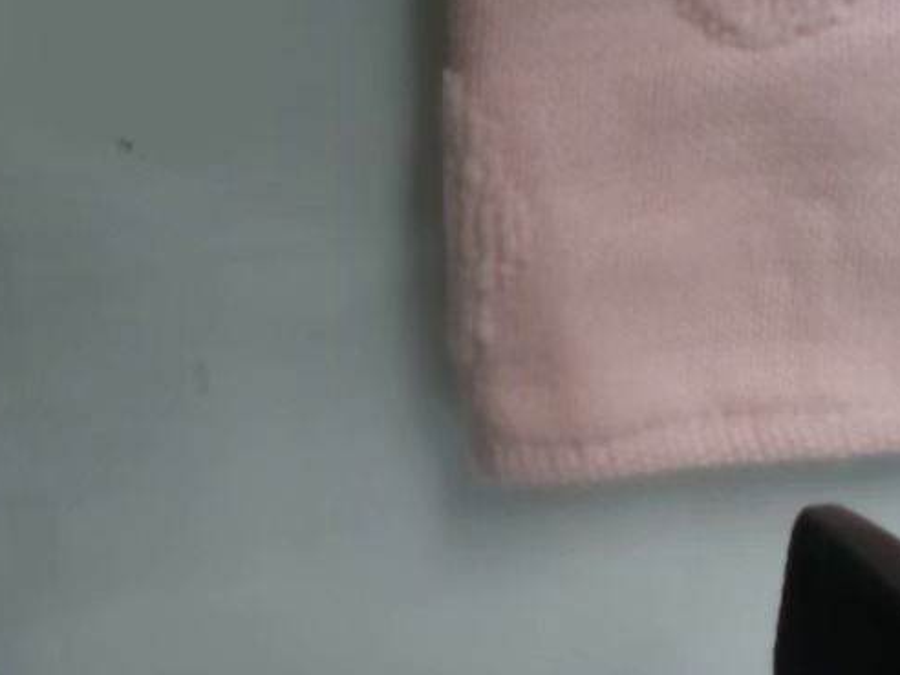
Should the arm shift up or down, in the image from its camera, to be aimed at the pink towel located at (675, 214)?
up

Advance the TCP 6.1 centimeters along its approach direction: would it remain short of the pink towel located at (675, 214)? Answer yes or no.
no

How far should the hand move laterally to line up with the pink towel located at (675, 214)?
right: 4.0 centimeters

